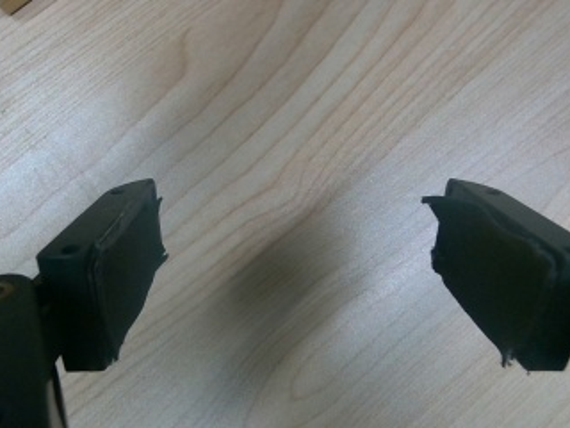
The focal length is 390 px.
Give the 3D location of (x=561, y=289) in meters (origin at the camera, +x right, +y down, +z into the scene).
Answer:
(0.049, 0.013, 0.070)

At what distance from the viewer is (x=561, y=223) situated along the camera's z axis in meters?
0.152

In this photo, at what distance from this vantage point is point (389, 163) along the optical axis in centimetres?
14.8

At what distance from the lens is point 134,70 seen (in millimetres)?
143

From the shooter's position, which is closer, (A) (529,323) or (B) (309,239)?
(A) (529,323)

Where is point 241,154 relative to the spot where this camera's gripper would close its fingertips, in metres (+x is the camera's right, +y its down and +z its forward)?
(-0.018, -0.018, 0.036)

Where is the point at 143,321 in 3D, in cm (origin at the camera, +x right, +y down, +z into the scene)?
(-5.1, 3.9, 13.7)

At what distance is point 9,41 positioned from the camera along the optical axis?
0.460ft

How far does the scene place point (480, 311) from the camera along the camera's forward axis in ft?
0.289

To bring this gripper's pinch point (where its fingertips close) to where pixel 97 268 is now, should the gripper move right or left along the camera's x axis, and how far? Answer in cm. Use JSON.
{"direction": "left", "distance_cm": 3.5}

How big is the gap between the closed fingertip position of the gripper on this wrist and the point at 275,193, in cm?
3.7

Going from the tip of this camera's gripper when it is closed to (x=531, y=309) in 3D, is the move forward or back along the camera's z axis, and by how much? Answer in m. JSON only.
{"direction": "back", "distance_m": 0.035}

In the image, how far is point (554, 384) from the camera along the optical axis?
147 millimetres

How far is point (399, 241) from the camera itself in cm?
14.6

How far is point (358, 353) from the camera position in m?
0.142

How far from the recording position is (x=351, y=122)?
148 millimetres

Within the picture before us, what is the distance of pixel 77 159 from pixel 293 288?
92 mm

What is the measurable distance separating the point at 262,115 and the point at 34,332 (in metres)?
0.108

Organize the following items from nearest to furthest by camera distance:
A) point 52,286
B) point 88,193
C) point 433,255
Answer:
point 52,286
point 433,255
point 88,193

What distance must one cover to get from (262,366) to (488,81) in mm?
140

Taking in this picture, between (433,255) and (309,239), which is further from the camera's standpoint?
(309,239)

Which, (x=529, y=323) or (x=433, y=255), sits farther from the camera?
(x=433, y=255)

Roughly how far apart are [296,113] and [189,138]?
41 mm

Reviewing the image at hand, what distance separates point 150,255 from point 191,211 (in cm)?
4.7

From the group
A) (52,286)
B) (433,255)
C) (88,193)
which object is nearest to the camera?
(52,286)

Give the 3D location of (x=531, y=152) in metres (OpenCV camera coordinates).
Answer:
(0.096, -0.024, 0.153)

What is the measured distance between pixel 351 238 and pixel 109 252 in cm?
9.2
